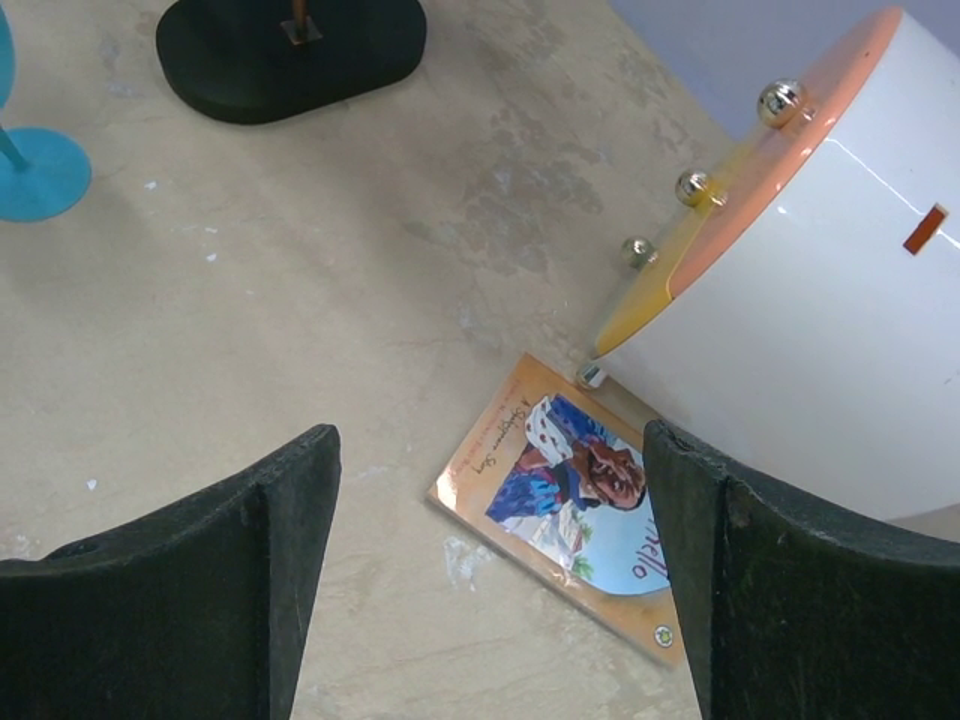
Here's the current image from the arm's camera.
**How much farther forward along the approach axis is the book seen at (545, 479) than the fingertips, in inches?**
4.5 in

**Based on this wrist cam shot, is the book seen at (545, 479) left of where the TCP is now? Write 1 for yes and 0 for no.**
0

